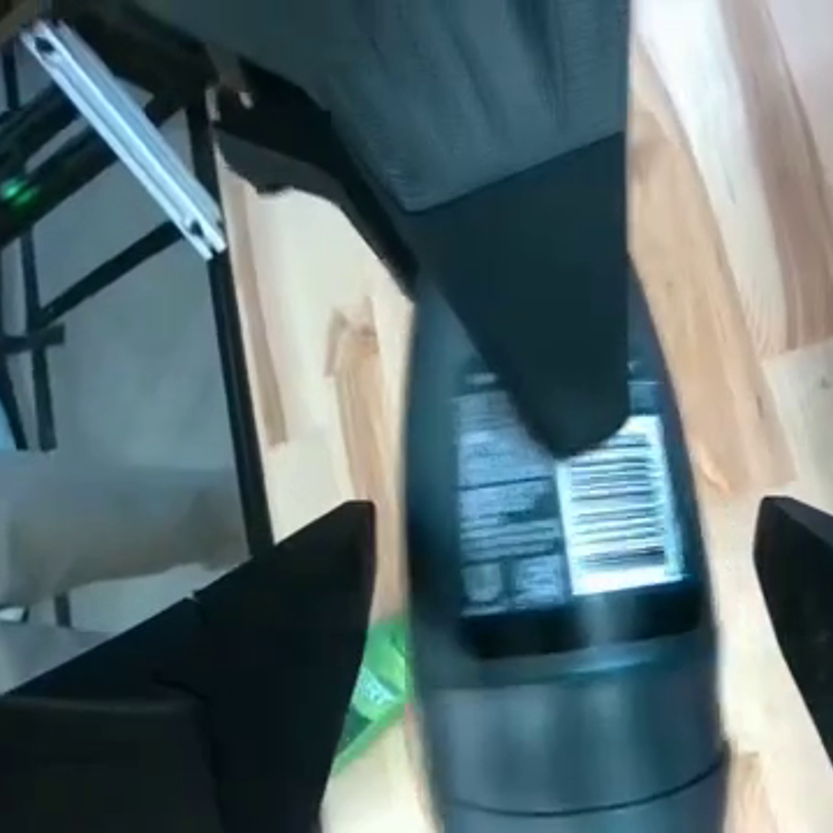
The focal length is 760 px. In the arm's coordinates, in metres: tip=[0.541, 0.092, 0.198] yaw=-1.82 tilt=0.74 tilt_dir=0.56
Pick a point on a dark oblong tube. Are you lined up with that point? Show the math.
Dark oblong tube: pixel (563, 500)
Where the gripper would land if lowered vertically: (582, 541)
Offset right in the image ≈ 0.006 m, ignoring height (the point only appears left of the landing spot because of the viewpoint)
Offset up in the image ≈ 0.006 m
Image right, in the arm's axes = (cos(yaw), sin(yaw)) = (cos(-1.82), sin(-1.82)) = (-0.247, -0.969)
Image up, in the arm's axes = (-sin(yaw), cos(yaw)) = (0.969, -0.247)
Move = offset right * image right + offset up * image up = 0.006 * (-0.247, -0.969) + 0.006 * (0.969, -0.247) = (0.004, -0.007) m
New position = tip + move = (0.541, 0.092) + (0.004, -0.007) = (0.545, 0.085) m
Length of the move = sqrt(0.004^2 + (-0.007)^2) = 0.008 m
Lined up (within 0.02 m)? 0.008 < 0.02, so yes
